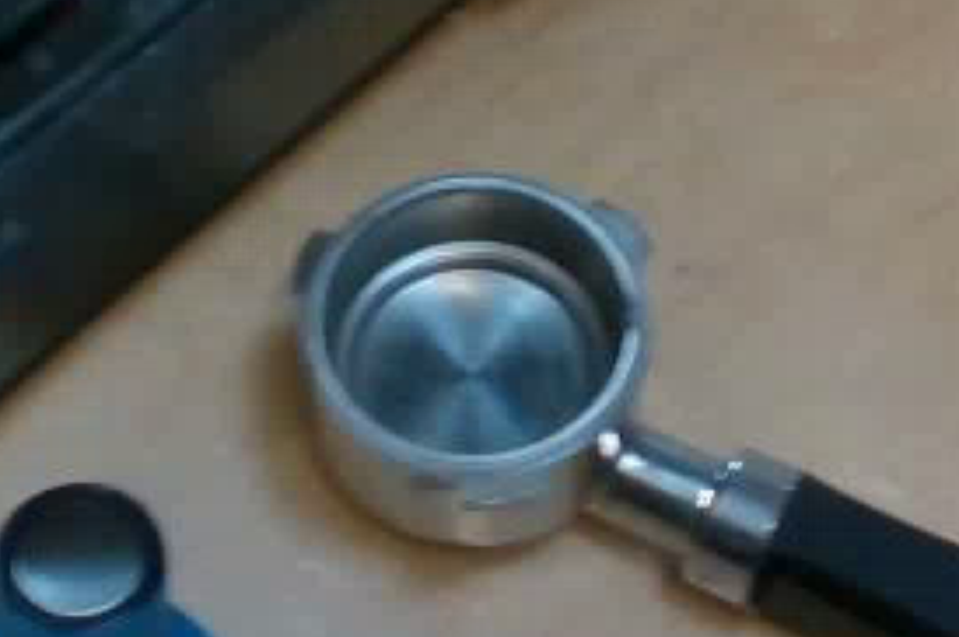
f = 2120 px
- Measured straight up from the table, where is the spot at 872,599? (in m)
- It's 0.021 meters up.
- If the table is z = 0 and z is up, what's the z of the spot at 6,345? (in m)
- It's 0.028 meters up.
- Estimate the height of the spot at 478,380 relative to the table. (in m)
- Its height is 0.022 meters.
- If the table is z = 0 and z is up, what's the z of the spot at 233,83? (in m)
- Its height is 0.045 meters.
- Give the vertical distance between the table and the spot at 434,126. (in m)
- Its height is 0.000 meters.
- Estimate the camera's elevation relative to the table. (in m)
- The camera is at 0.338 meters.
